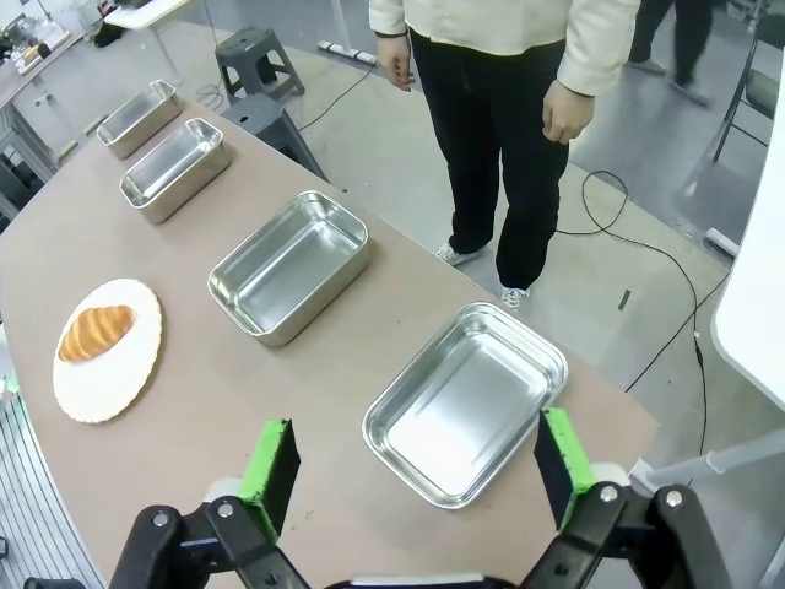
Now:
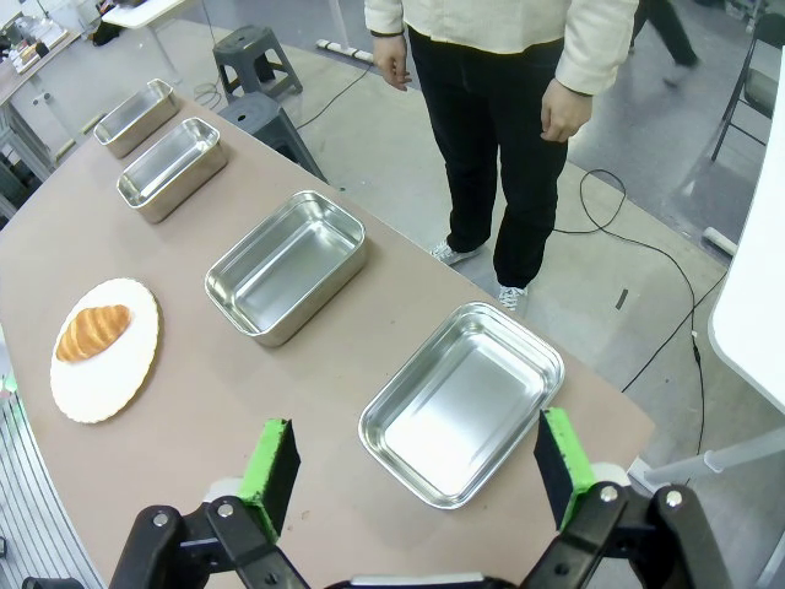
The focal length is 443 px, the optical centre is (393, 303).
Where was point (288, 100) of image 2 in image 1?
[291, 101]
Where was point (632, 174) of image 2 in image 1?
[634, 176]
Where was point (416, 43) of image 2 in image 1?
[417, 44]
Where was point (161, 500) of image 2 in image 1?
[161, 499]
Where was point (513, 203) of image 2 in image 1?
[515, 204]
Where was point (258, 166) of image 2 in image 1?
[261, 166]
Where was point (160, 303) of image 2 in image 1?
[163, 303]
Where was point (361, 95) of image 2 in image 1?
[363, 96]
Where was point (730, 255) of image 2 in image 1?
[732, 256]
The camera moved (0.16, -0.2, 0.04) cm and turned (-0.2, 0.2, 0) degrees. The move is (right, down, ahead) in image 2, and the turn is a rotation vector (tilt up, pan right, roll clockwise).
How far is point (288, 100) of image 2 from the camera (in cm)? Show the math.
Same point in image 1: (291, 101)
Lens distortion: too large to triangulate
Estimated depth ~ 221.9 cm
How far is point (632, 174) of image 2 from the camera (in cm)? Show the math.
Same point in image 1: (634, 176)
Lens distortion: too large to triangulate
Estimated depth ~ 166.1 cm
